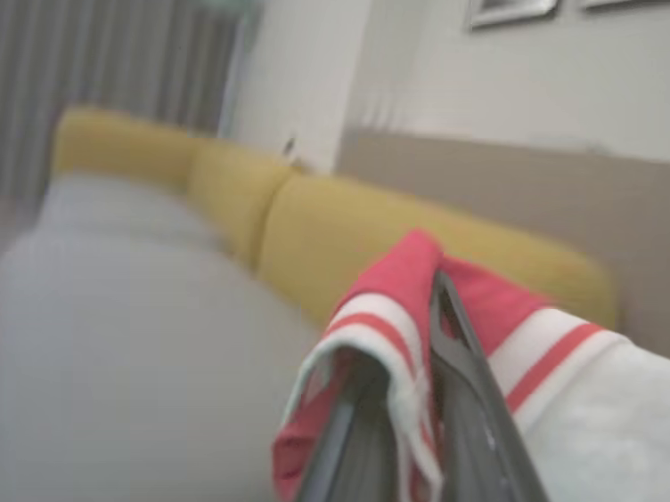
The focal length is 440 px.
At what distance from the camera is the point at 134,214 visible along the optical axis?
6.601 ft

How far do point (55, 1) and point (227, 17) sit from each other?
1.008m

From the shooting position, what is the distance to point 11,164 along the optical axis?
3011 millimetres

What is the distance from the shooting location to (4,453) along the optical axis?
50.3 cm

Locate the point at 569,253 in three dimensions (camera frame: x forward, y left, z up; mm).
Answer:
(769, -447, -4)

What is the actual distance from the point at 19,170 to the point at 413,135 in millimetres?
2779

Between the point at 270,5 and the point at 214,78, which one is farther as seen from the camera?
the point at 214,78

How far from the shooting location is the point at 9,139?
2.974 m

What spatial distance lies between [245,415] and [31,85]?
123.34 inches

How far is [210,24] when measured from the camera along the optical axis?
3323mm

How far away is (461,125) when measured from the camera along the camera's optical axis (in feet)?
5.029

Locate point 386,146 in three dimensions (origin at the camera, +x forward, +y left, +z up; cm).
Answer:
(145.9, -17.3, 35.4)

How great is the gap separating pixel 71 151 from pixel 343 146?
5.041 feet

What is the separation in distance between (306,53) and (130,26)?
1.692 metres

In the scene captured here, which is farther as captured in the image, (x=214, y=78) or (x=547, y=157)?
(x=214, y=78)

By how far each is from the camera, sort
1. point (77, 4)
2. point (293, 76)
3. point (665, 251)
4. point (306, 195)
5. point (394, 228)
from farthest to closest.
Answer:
point (77, 4) > point (293, 76) > point (306, 195) > point (394, 228) > point (665, 251)

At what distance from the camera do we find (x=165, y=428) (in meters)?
0.578

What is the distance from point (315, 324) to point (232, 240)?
2.431 ft

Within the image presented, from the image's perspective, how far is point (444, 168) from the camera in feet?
3.985

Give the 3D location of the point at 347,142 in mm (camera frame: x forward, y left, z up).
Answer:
(1671, -49, 413)

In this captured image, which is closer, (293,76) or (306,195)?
(306,195)

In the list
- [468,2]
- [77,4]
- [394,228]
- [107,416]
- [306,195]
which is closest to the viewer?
[107,416]

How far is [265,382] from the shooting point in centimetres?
75.1
